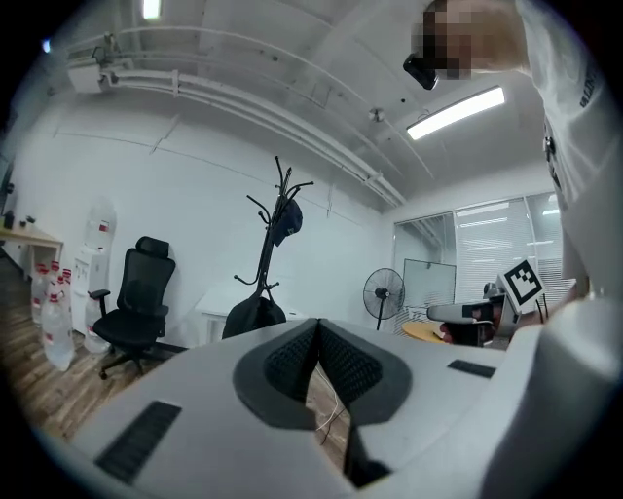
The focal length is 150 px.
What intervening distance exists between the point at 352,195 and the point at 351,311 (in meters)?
1.99

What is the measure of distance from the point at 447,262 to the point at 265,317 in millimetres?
2477

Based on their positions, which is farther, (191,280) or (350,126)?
(350,126)

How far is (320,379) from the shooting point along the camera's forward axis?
126.9 centimetres

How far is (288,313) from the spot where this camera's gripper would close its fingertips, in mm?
1312

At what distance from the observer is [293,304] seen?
5.813 feet

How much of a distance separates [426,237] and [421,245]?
0.15 metres

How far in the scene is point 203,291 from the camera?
4.186 feet

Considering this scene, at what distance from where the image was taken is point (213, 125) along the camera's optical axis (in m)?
1.38

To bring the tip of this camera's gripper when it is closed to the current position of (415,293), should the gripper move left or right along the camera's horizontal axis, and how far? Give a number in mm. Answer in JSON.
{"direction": "right", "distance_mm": 1636}

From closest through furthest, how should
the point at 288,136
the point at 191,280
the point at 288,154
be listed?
1. the point at 191,280
2. the point at 288,136
3. the point at 288,154

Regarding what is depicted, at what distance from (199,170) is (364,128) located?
2567 millimetres

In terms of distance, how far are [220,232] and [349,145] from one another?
100.43 inches

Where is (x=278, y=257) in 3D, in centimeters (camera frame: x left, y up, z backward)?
(41.3, -11.9, -173.9)

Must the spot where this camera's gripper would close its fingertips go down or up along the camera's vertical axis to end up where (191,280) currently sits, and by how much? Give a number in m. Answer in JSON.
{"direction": "down", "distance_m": 0.274}

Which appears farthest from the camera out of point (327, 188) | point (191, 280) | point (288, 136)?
point (327, 188)

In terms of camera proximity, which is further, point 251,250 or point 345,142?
point 345,142

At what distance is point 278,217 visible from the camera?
0.74 meters

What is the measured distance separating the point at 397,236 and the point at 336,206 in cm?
134.1

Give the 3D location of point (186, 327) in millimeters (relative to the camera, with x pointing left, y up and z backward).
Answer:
(1296, -820, -1115)

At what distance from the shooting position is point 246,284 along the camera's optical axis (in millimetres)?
703

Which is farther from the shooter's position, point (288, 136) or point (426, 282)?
point (426, 282)

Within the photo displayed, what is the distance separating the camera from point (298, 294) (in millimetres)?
1817

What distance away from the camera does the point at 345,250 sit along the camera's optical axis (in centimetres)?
226.5

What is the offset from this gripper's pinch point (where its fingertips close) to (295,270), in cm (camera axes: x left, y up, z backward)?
(23.2, -23.1, -172.1)

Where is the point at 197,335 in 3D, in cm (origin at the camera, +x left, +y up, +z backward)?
(120.6, -91.5, -115.7)

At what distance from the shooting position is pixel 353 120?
1.92 metres
